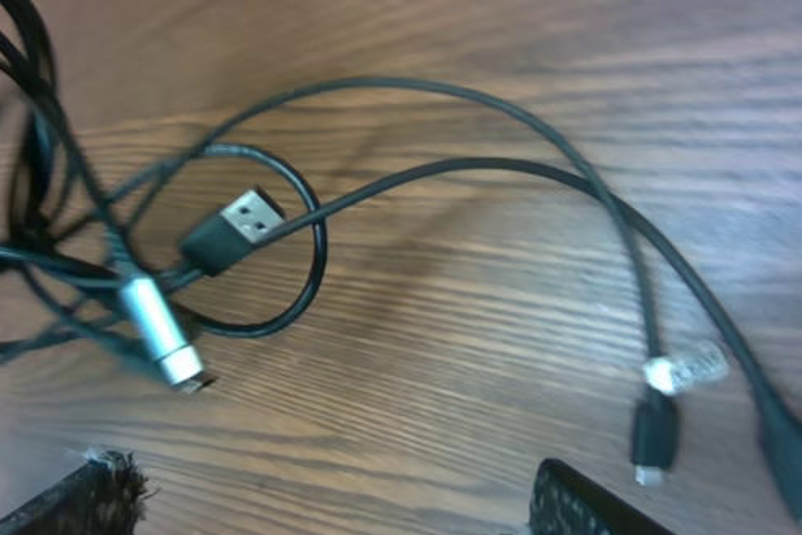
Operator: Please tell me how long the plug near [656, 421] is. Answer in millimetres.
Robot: Approx. 31 millimetres.
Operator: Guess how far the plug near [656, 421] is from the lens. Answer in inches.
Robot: Approx. 6.7 inches.
